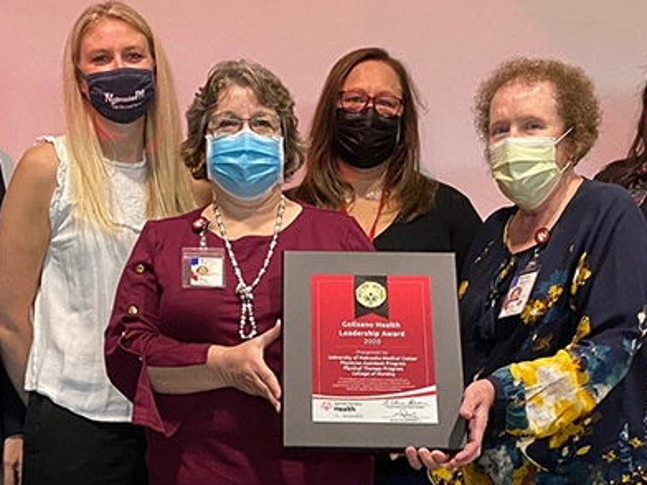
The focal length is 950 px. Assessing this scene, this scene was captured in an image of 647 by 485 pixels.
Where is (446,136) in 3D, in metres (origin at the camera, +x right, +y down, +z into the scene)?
(0.36, -0.31, 2.80)

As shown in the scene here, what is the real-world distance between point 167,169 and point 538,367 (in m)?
0.94

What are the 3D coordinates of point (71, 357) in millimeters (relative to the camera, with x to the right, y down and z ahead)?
(-534, 243, 2006)

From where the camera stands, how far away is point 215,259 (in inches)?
68.8

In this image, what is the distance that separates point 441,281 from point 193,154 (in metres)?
0.56

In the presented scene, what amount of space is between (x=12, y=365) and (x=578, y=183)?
127cm

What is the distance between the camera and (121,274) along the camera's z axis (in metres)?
2.00

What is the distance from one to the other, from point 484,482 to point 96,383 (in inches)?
32.3

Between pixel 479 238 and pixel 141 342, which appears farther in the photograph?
pixel 479 238

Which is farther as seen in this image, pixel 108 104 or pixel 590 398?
pixel 108 104

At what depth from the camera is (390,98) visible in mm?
2357

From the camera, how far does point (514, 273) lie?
182cm

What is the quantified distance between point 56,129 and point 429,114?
1.06 m

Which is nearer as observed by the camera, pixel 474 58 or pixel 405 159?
pixel 405 159

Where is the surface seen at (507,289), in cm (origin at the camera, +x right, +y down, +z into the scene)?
(35, 9, 181)

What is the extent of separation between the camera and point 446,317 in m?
1.66

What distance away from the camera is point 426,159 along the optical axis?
2.80m

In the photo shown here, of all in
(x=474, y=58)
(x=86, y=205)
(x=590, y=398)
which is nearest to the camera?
(x=590, y=398)

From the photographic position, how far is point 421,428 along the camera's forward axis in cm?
157

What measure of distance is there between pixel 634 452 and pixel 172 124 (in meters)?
1.18

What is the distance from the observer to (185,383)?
1.68 metres

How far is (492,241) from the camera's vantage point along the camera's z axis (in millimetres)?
1977

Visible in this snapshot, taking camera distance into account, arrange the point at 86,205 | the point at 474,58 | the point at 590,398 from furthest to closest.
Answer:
the point at 474,58 → the point at 86,205 → the point at 590,398
